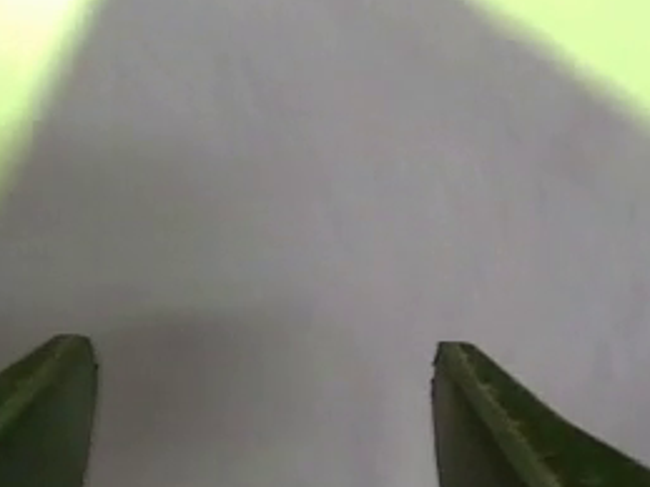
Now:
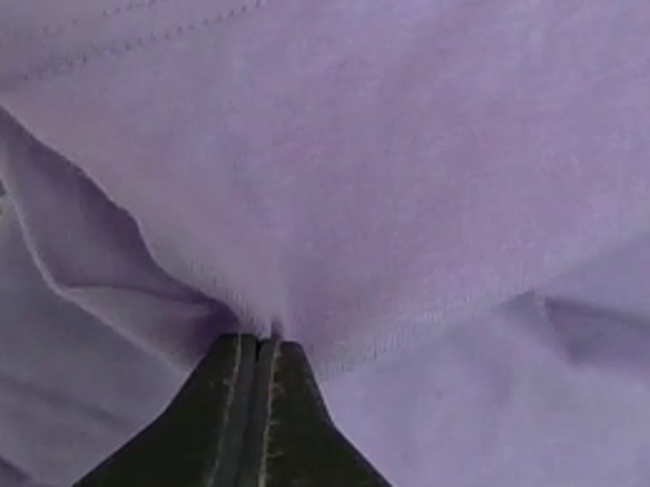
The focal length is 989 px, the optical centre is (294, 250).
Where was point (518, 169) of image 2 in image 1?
out of view
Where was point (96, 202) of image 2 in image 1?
out of view
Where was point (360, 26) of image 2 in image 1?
out of view
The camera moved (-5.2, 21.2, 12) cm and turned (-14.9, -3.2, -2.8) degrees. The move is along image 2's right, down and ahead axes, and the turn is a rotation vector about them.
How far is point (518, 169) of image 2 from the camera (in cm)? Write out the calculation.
Same point in image 1: out of view, so can't triangulate
Estimated depth ≈ 19.1 cm
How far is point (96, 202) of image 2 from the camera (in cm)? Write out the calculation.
Same point in image 1: out of view, so can't triangulate
Estimated depth ≈ 17.3 cm
